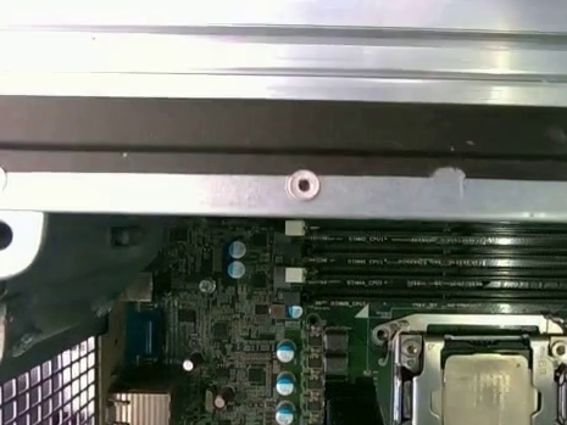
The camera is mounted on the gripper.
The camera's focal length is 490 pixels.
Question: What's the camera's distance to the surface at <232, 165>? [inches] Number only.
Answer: 3.0

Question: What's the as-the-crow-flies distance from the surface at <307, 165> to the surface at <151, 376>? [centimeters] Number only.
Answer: 17.1

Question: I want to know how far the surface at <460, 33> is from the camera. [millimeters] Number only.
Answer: 245

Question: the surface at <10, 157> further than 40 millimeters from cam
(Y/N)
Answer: Y

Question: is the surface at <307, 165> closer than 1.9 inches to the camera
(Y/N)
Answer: N

